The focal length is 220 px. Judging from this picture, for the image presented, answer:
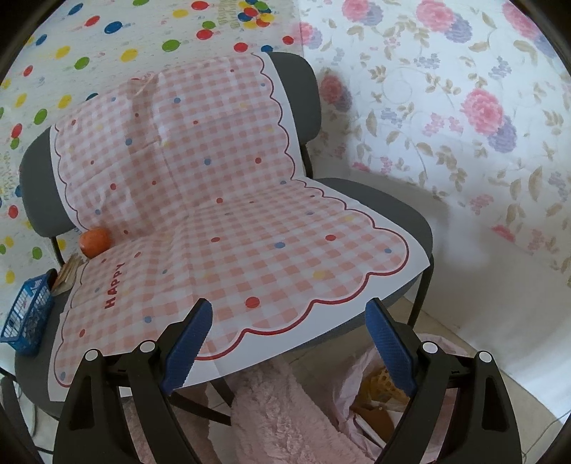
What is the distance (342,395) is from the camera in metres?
0.286

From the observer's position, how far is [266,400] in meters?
0.237

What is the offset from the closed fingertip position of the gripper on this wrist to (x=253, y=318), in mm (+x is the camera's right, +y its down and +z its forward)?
(-33, 42, 83)

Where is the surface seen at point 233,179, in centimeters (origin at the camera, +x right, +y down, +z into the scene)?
(-12.1, -14.7, 48.3)

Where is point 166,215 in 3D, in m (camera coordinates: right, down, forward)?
(-0.274, -0.063, 0.446)

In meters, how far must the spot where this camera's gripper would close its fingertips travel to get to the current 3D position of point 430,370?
0.092

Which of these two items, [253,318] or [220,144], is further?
[220,144]

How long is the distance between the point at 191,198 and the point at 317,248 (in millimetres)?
324

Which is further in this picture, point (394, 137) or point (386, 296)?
point (394, 137)

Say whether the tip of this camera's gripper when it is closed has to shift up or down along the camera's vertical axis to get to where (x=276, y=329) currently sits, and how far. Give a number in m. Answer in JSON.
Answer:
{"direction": "down", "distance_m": 0.051}

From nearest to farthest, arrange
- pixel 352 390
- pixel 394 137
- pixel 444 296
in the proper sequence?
pixel 352 390 < pixel 394 137 < pixel 444 296

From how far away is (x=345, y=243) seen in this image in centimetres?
29.7

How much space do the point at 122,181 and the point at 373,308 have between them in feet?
1.591

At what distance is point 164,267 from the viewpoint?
28.3 cm

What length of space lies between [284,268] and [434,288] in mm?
616

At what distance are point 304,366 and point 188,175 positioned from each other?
60.8 cm

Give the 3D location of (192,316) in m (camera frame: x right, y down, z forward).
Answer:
(-0.042, 0.033, 0.089)

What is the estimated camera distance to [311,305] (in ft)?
0.734

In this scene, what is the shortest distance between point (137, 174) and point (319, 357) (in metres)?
0.694

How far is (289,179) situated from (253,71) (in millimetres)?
290

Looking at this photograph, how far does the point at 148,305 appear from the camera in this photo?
0.714 ft

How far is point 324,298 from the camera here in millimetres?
228

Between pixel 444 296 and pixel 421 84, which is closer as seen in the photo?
pixel 421 84

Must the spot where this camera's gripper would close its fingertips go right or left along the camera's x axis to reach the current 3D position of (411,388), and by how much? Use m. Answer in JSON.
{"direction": "right", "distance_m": 0.043}

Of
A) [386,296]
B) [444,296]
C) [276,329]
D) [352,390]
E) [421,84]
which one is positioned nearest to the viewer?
[276,329]

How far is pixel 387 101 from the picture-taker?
18.78 inches

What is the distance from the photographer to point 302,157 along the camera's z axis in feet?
1.727
